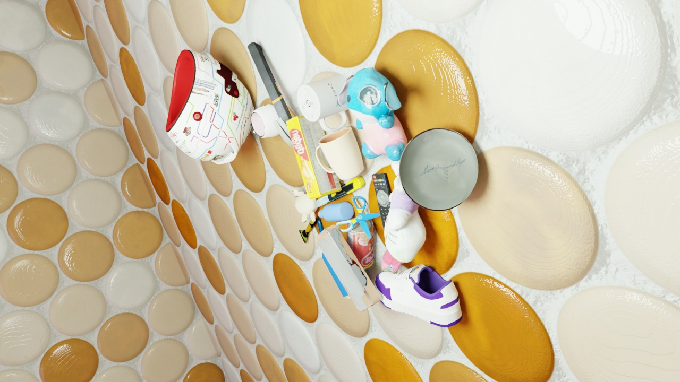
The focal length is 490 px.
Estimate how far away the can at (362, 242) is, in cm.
122.8
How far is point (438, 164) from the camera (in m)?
0.880
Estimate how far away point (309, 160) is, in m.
1.173
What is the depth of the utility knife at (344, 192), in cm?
126.2
